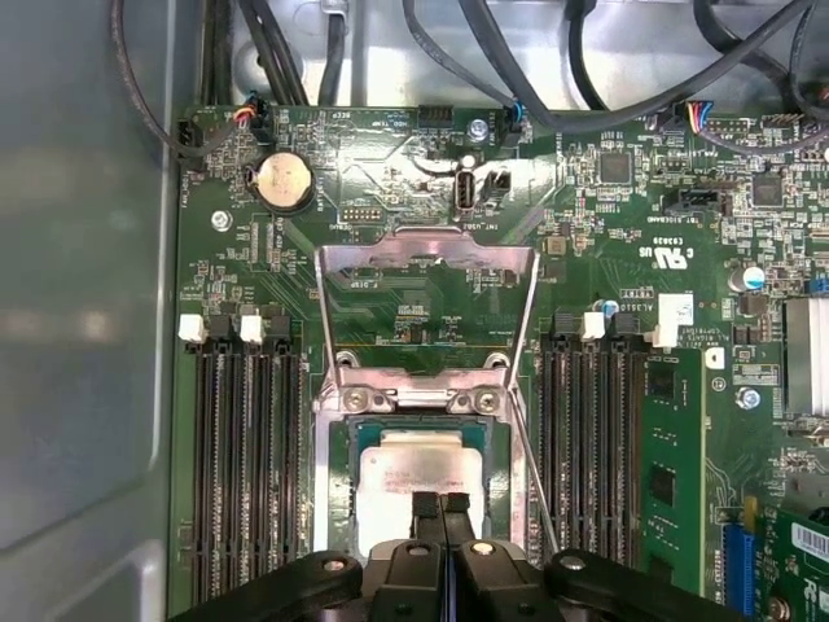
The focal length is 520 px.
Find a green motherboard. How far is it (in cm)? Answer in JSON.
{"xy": [663, 426], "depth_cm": 16.9}
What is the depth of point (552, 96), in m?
0.206
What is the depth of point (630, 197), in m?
0.191
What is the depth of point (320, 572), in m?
0.104
